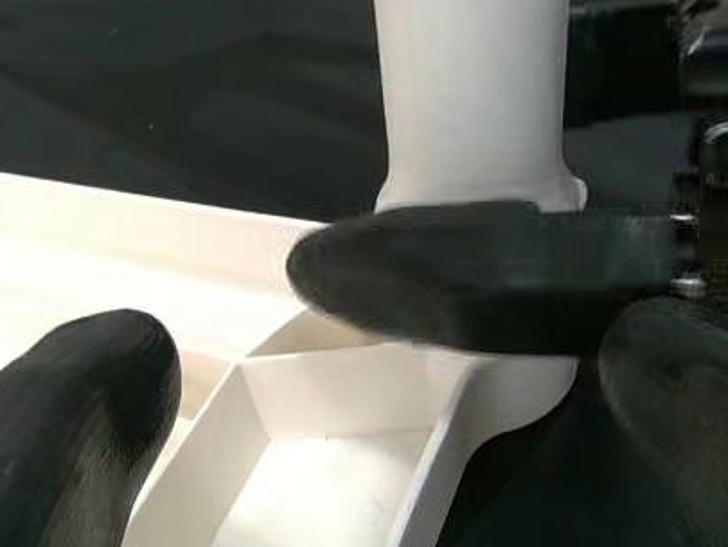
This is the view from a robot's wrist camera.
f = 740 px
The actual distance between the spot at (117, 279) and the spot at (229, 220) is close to 2.0in.
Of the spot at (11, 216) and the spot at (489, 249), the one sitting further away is the spot at (11, 216).
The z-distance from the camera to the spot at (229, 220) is 7.8in.
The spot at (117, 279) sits 8.8in from the camera.
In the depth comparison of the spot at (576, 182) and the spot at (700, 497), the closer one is the spot at (700, 497).
